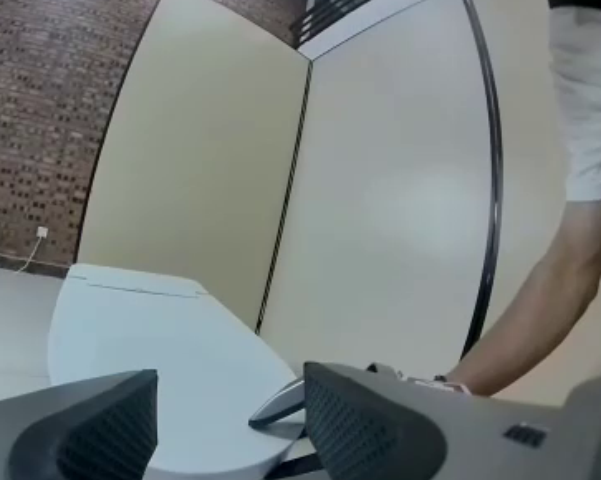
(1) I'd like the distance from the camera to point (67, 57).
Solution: 1.35 metres
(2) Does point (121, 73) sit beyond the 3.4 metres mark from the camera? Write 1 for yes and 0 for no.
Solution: 0
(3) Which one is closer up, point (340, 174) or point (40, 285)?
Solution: point (340, 174)
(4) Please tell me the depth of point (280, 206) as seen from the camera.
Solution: 1.24 metres
